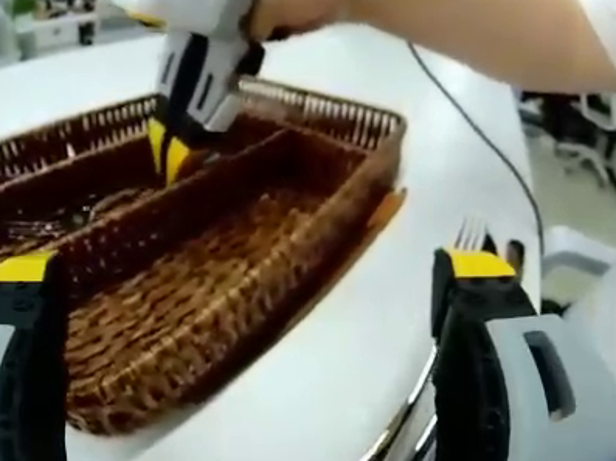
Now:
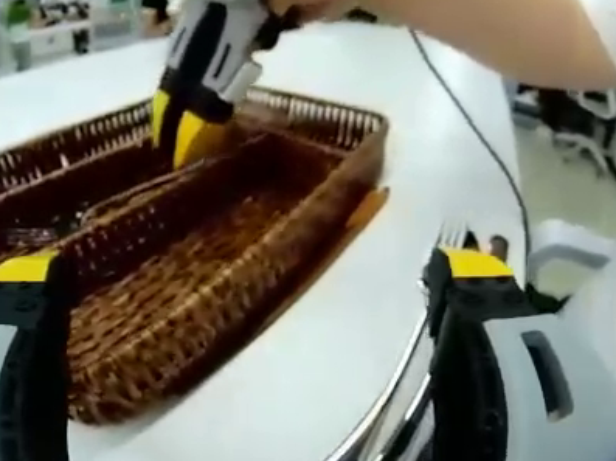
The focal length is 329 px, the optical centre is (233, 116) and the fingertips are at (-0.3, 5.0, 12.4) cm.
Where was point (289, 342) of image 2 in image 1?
[311, 345]
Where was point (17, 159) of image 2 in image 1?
[21, 147]
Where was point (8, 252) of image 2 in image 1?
[9, 245]
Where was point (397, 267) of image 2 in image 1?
[415, 268]
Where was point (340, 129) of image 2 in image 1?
[356, 128]
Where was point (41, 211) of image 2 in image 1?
[45, 203]
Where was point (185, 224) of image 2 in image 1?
[201, 220]
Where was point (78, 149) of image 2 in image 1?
[85, 139]
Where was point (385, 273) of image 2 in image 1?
[404, 275]
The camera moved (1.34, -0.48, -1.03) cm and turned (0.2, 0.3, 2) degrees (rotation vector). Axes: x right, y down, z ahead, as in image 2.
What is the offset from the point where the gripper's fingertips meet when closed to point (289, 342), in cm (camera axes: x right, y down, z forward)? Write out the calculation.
Match in image 1: (311, 345)
Lens distortion: too large to triangulate
Depth by eye ≈ 14.5 cm
Right of the camera ≈ 3.0 cm
Down from the camera ≈ 12.1 cm
From the fingertips = (right, down, depth) - fingertips = (3.0, 12.1, 14.5) - (-0.3, 5.0, 12.4) = (3.3, 7.1, 2.1) cm
Is that point where the fingertips would close? no
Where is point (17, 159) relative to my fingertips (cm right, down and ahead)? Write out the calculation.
Match in image 1: (21, 147)
Lens distortion: too large to triangulate
Depth by eye ≈ 26.5 cm
Right of the camera ≈ -20.8 cm
Down from the camera ≈ 4.1 cm
From the fingertips = (right, down, depth) - fingertips = (-20.8, 4.1, 26.5) - (-0.3, 5.0, 12.4) = (-20.5, -0.9, 14.1) cm
Is that point where the fingertips would close? no
